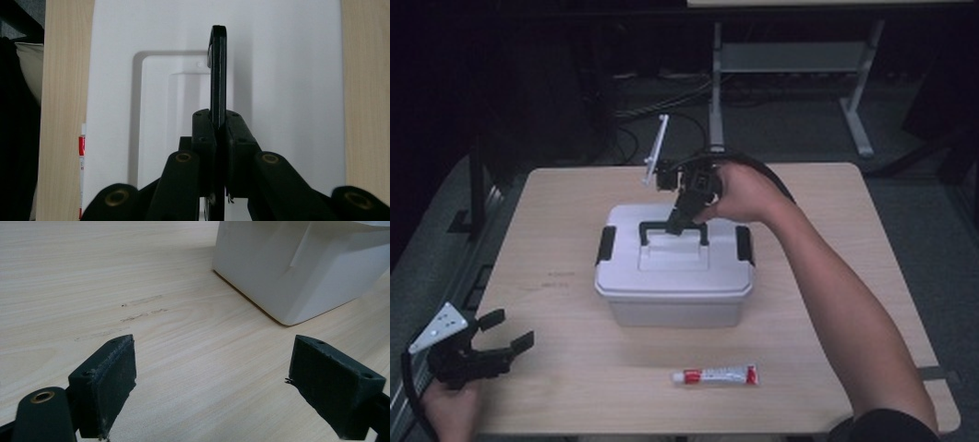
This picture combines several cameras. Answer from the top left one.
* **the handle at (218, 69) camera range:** 8.5 cm
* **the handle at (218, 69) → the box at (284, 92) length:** 5.3 cm
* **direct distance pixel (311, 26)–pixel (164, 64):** 9.3 cm
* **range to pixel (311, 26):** 12.1 cm
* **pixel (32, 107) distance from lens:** 37.4 cm
